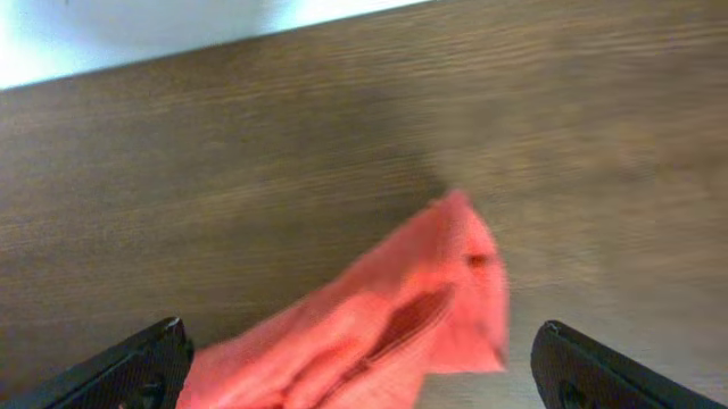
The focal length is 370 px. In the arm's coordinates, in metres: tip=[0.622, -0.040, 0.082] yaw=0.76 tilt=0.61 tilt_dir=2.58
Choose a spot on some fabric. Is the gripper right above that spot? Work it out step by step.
Fabric: at (405, 319)
Going straight down, the gripper lands at: (389, 306)
Offset right in the image ≈ 0.007 m
Offset up in the image ≈ -0.006 m
Image right, in the arm's axes = (cos(yaw), sin(yaw)) = (cos(0.76), sin(0.76)) = (0.725, 0.689)
Image up, in the arm's axes = (-sin(yaw), cos(yaw)) = (-0.689, 0.725)
Move = offset right × image right + offset up × image up = 0.007 × (0.725, 0.689) + (-0.006) × (-0.689, 0.725) = (0.009, 0.000) m
Target = tip + move = (0.622, -0.040) + (0.009, 0.000) = (0.631, -0.040) m
Distance to move = √(0.009² + 0.000²) = 0.009 m
Lined up (within 0.02 m)? 0.009 < 0.02, so yes
